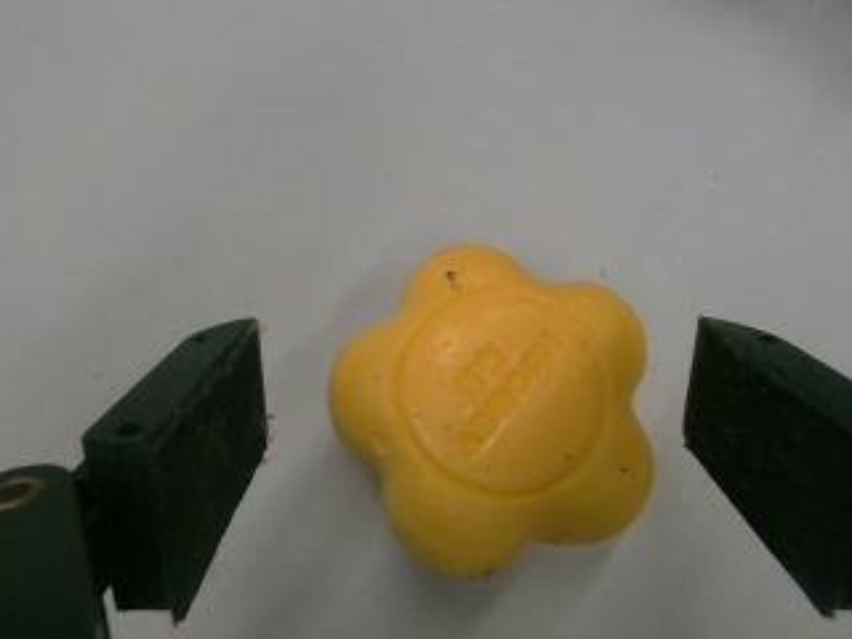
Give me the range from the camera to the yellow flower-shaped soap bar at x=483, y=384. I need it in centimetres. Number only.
10.7
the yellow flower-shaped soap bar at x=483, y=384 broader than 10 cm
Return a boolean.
False
